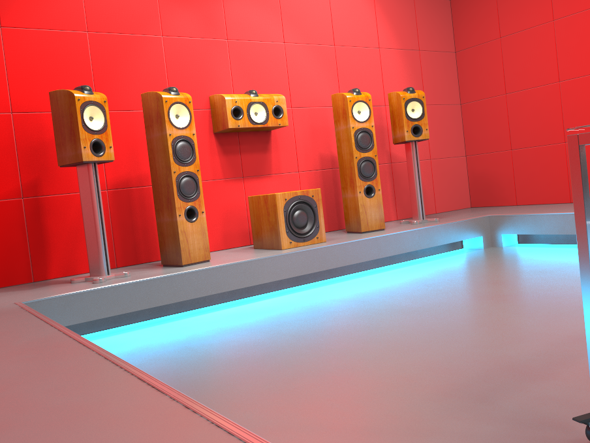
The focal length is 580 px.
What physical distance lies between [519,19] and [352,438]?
15.0 ft

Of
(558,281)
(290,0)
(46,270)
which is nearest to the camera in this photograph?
(558,281)

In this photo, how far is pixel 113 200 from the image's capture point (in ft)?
12.0

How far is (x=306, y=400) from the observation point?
1730 millimetres

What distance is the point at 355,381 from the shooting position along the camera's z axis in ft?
6.04

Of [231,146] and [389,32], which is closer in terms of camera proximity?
[231,146]

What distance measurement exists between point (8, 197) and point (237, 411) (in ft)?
7.57

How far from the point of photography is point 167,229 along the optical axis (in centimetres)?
339

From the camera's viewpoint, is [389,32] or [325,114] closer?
[325,114]

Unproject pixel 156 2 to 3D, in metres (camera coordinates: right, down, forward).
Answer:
(-0.93, -1.47, 3.85)

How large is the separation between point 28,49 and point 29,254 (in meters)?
1.21

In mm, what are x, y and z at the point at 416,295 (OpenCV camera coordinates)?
(639, 386, 3068)

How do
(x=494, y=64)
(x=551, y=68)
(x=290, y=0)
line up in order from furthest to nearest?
1. (x=494, y=64)
2. (x=551, y=68)
3. (x=290, y=0)

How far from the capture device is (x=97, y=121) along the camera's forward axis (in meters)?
3.10

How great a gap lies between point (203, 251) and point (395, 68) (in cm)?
269

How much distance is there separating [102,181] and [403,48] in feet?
9.75

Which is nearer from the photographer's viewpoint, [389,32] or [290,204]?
[290,204]

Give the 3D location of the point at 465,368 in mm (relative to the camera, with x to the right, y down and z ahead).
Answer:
(542, 465, 1862)

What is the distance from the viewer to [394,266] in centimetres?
414

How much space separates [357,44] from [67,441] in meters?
4.41

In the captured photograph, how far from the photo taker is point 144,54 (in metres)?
3.80

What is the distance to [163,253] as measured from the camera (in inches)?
136

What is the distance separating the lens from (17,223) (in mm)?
3338
